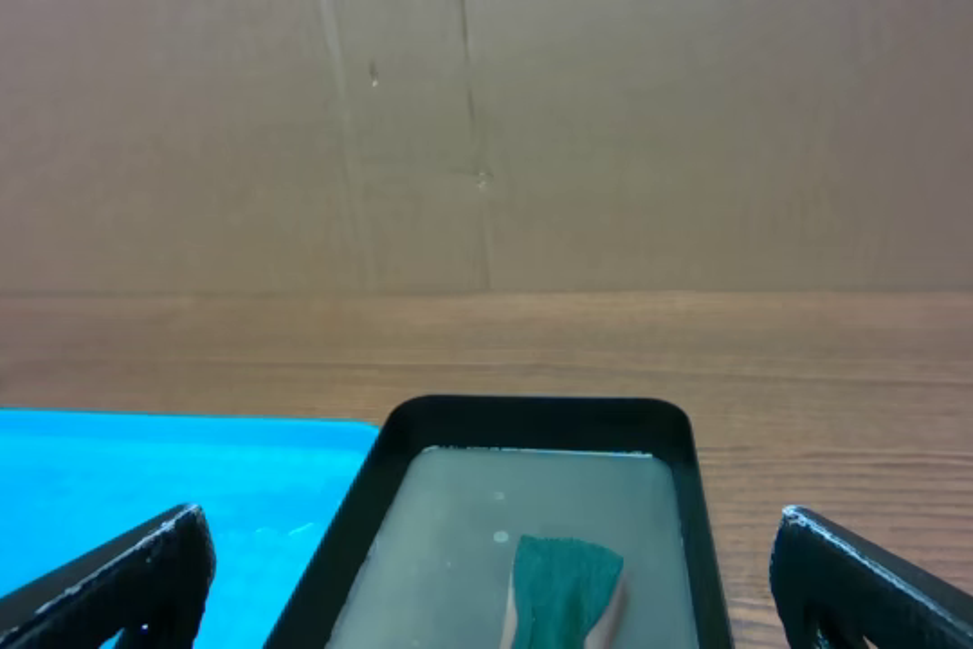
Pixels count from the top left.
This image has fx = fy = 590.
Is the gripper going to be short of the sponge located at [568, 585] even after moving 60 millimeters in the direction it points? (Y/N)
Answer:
Y
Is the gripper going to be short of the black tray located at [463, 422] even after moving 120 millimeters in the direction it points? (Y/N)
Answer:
Y
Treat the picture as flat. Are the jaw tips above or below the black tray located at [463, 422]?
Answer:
below
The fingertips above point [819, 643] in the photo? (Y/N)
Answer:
Y
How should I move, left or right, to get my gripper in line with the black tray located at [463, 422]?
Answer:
left
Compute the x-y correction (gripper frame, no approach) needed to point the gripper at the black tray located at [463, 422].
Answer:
left 18 millimeters, down 155 millimeters
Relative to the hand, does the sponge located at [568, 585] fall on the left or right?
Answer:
right
